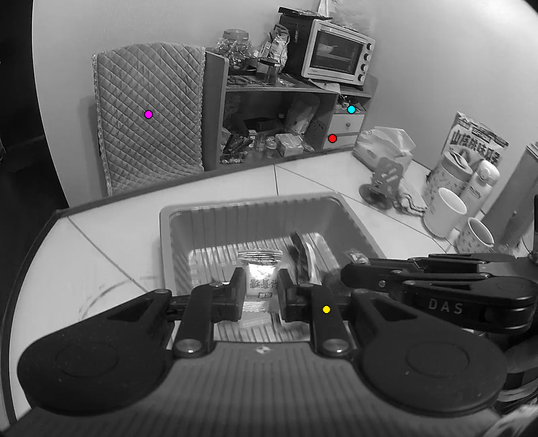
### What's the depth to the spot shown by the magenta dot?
84.4 cm.

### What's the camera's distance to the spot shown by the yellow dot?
8.0 cm.

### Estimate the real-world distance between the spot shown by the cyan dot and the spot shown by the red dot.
20.2 cm.

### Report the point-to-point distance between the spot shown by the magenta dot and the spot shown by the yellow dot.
98.6 cm.

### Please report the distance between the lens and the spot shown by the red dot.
126.5 cm.

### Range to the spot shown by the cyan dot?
122.9 cm.

